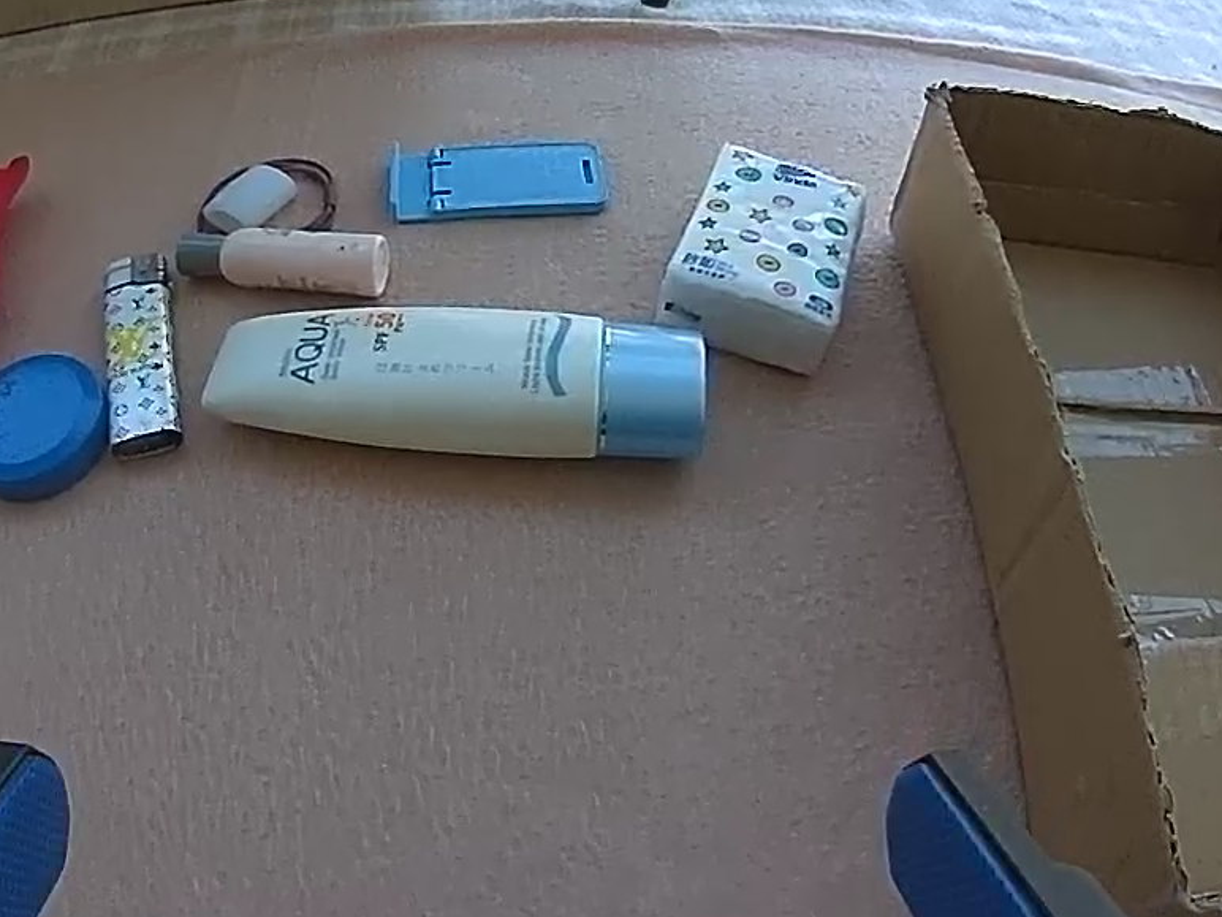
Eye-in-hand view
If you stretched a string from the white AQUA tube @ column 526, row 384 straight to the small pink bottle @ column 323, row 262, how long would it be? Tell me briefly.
About 8.9 centimeters, straight-line.
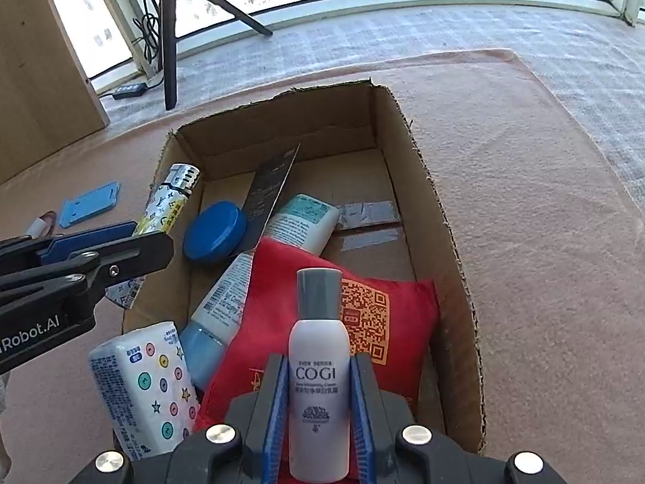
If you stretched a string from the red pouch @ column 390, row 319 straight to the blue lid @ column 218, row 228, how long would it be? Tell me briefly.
About 13.5 centimeters, straight-line.
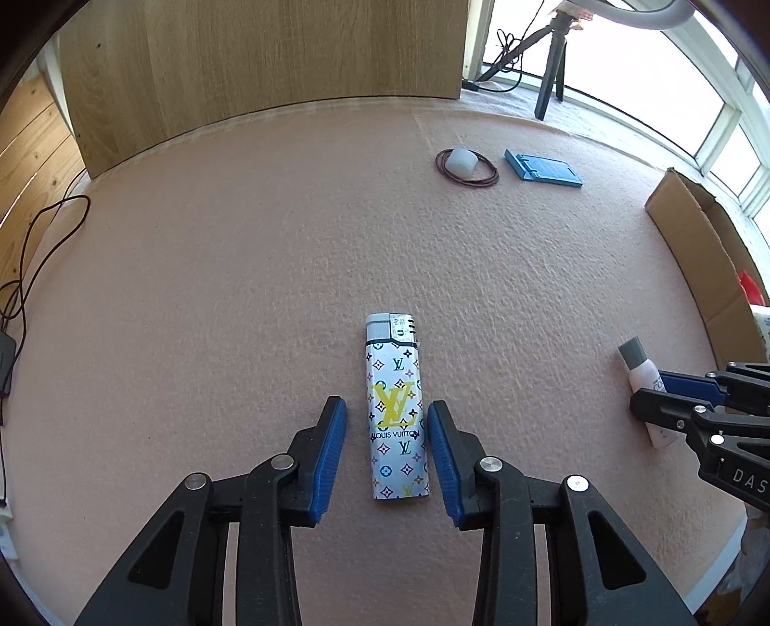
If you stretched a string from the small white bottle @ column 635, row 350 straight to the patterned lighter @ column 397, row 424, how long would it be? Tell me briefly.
About 14.1 centimeters, straight-line.
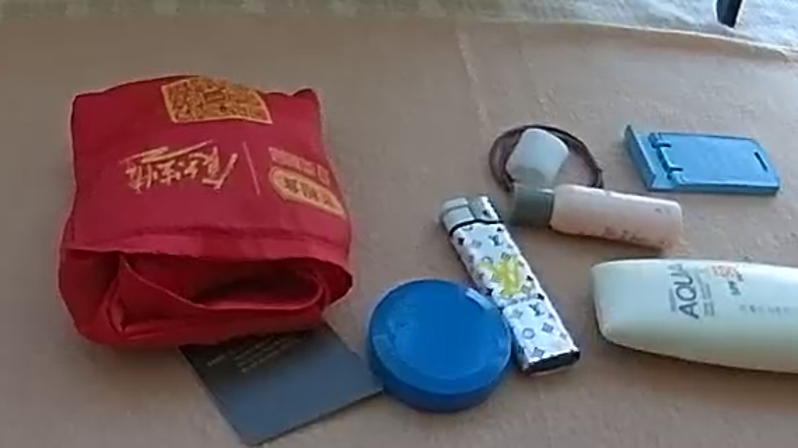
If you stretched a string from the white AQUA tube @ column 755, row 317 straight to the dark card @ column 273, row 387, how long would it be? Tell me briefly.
About 17.8 centimeters, straight-line.
